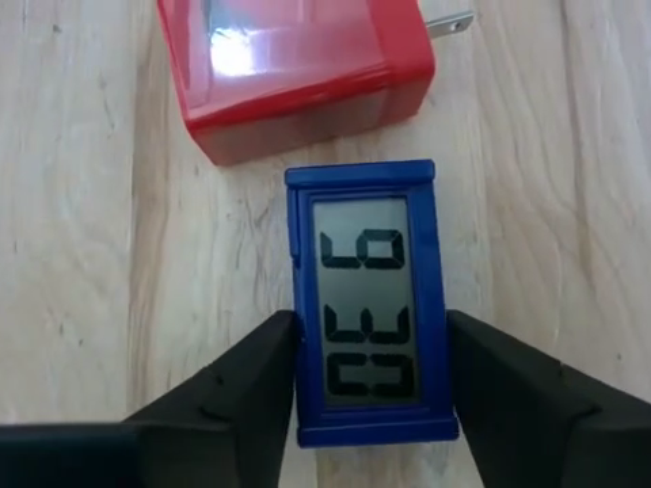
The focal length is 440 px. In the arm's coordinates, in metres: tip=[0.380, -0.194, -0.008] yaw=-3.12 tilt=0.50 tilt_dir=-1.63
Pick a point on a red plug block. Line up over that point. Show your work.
Red plug block: at (293, 61)
Going straight down, the gripper lands at: (365, 325)
Error right in the picture: about -0.018 m
Error up in the picture: about 0.058 m
Picture right, in the arm's axes = (cos(yaw), sin(yaw)) = (cos(-3.12), sin(-3.12)) = (-1.000, -0.022)
Picture up, in the arm's axes = (-sin(yaw), cos(yaw)) = (0.022, -1.000)
Move = error right * picture right + error up * picture up = -0.018 * (-1.000, -0.022) + 0.058 * (0.022, -1.000) = (0.019, -0.058) m
New position = tip + move = (0.380, -0.194) + (0.019, -0.058) = (0.399, -0.252) m
Length of the move = sqrt(0.019^2 + (-0.058)^2) = 0.061 m
Lined up to begin with (within 0.02 m)? 0.061 >= 0.02, so no
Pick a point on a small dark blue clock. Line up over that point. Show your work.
Small dark blue clock: at (365, 298)
Going straight down, the gripper lands at: (365, 325)
Error right in the picture: about -0.002 m
Error up in the picture: about 0.007 m
Picture right, in the arm's axes = (cos(yaw), sin(yaw)) = (cos(-3.12), sin(-3.12)) = (-1.000, -0.022)
Picture up, in the arm's axes = (-sin(yaw), cos(yaw)) = (0.022, -1.000)
Move = error right * picture right + error up * picture up = -0.002 * (-1.000, -0.022) + 0.007 * (0.022, -1.000) = (0.002, -0.007) m
New position = tip + move = (0.380, -0.194) + (0.002, -0.007) = (0.382, -0.201) m
Length of the move = sqrt(0.002^2 + (-0.007)^2) = 0.007 m
Lined up to begin with (within 0.02 m)? 0.007 < 0.02, so yes
